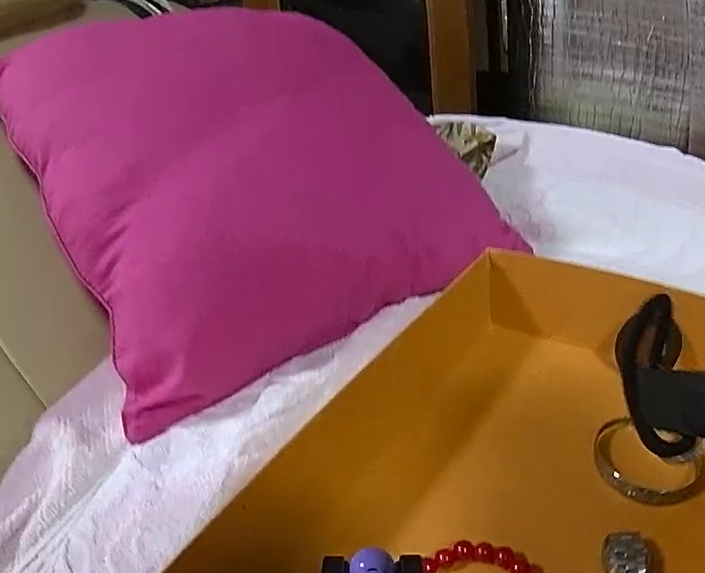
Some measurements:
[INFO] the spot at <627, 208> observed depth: 57.8 centimeters
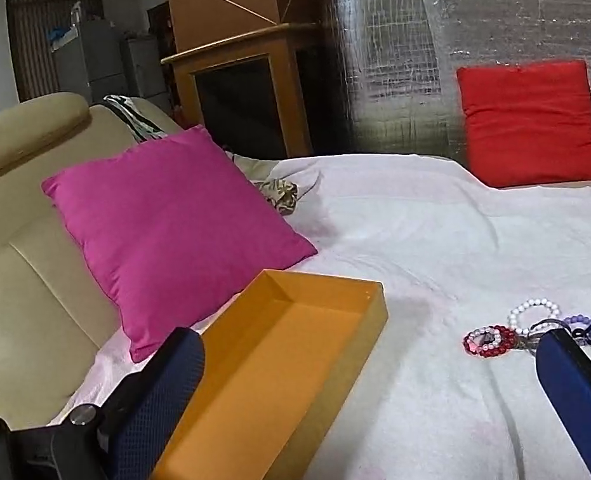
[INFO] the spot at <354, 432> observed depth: 38.9 centimeters
